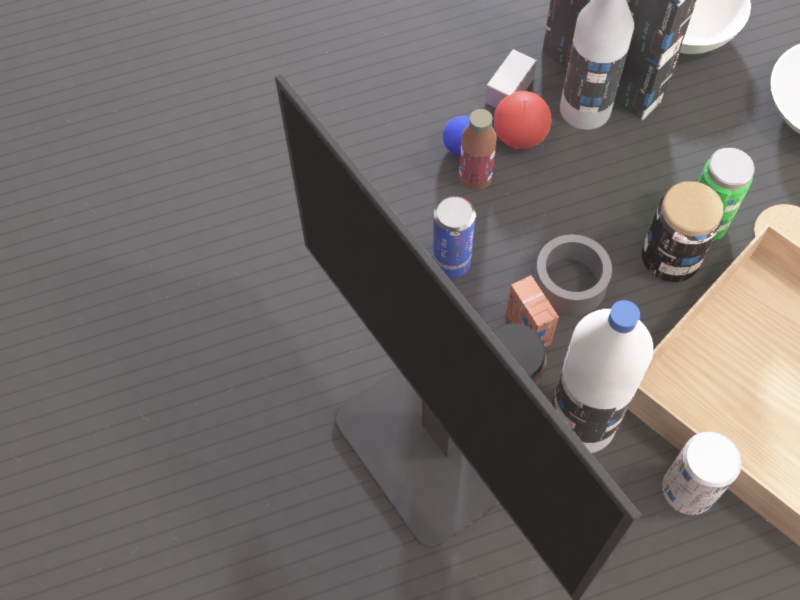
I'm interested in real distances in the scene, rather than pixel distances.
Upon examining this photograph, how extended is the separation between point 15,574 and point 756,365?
96.9cm

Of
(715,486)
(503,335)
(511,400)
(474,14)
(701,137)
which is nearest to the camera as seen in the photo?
(511,400)

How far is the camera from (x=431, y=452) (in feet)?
4.382

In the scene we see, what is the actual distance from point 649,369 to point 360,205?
1.811 ft

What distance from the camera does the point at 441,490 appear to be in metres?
1.313

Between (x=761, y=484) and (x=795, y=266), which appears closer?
(x=761, y=484)

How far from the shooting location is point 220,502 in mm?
1319

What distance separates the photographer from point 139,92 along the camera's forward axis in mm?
1610

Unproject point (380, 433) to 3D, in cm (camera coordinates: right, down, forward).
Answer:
(-2.5, 16.9, 134.8)

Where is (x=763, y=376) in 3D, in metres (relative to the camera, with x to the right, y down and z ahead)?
(0.474, 0.100, 1.385)

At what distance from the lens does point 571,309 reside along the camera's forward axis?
4.638ft

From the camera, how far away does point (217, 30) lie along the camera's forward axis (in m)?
1.664

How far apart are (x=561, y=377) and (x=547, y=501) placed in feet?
0.826

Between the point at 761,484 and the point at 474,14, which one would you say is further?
the point at 474,14

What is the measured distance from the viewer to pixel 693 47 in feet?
5.137

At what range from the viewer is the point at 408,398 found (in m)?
1.369

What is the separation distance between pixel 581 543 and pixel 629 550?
32.6 centimetres

